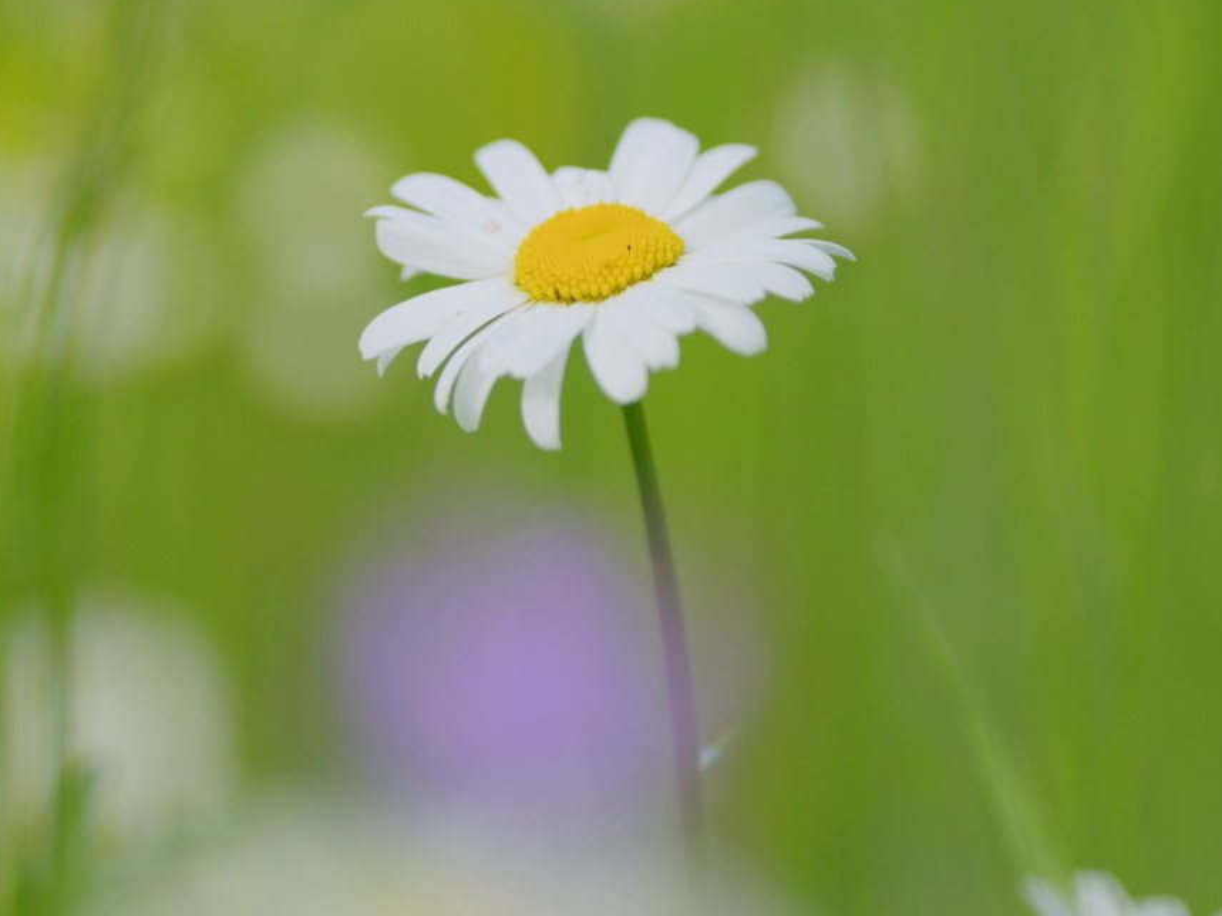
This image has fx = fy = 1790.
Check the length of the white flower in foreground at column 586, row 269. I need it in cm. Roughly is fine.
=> 4 cm
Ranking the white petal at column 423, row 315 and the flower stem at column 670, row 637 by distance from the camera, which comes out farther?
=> The white petal
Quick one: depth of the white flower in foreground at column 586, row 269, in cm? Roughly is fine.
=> 16 cm
